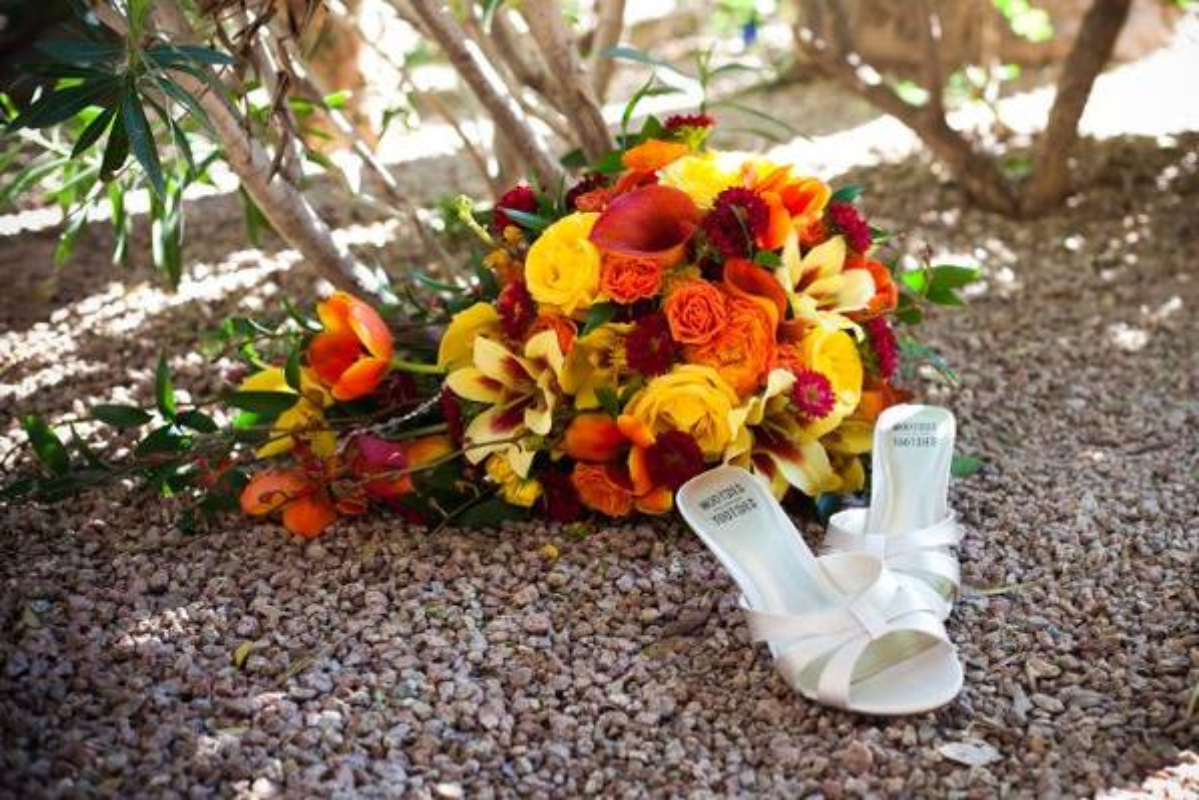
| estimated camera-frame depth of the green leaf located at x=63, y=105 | 1.40 meters |
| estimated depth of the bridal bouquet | 1.48 meters |
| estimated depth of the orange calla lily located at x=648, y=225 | 1.48 meters |
